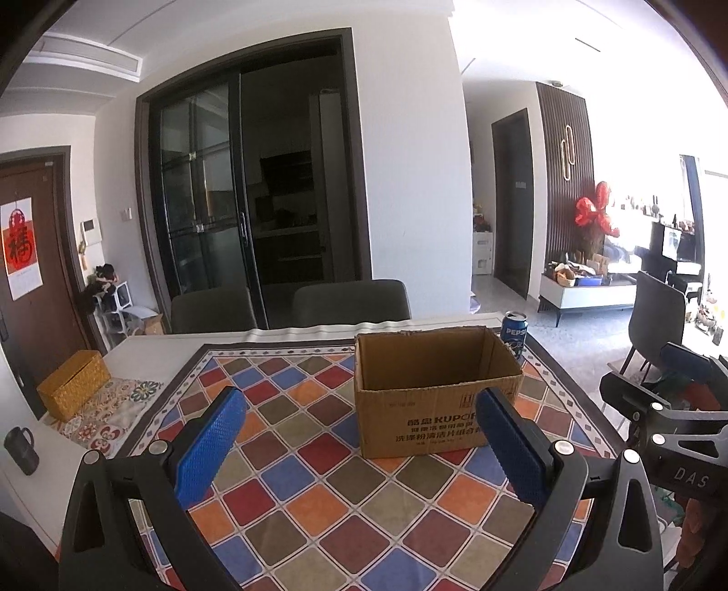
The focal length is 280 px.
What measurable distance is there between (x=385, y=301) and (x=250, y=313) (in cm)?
48.6

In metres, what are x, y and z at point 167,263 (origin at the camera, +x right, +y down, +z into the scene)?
(-1.380, -0.327, 1.641)

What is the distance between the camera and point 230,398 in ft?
0.331

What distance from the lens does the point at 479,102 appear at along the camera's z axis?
263.0 cm

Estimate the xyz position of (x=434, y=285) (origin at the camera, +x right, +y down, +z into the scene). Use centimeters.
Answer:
(43.2, -13.9, 159.7)

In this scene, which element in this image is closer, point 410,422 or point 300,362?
point 410,422

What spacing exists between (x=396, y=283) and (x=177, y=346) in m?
0.759

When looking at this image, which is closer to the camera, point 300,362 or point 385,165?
point 300,362

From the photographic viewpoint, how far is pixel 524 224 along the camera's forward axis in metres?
2.673

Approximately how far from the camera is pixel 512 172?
2.721m

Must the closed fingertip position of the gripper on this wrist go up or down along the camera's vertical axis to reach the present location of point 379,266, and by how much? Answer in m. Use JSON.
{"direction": "up", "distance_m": 0.274}

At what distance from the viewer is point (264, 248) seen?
3.443 meters

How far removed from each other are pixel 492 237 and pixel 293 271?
2665 millimetres

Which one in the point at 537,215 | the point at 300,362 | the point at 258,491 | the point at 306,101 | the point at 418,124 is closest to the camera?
the point at 258,491

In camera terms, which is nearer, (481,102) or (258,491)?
(258,491)

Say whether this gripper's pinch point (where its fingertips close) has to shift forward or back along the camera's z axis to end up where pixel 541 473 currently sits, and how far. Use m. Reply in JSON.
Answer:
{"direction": "back", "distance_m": 0.073}

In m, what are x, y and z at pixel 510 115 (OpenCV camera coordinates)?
(1.672, -2.165, 2.229)

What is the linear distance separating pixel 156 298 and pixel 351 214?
4.969ft

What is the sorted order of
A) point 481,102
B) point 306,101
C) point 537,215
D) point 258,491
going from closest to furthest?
point 258,491
point 306,101
point 537,215
point 481,102

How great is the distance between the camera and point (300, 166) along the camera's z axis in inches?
124.76

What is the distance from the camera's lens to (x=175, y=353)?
737mm

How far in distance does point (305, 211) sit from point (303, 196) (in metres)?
0.207

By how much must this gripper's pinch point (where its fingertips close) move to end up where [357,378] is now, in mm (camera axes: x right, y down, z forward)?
(-3, 56, 225)

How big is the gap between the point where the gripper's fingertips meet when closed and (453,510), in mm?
312

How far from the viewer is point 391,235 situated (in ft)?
4.862

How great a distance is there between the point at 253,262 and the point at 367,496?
1585 mm

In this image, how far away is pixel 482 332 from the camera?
1.490ft
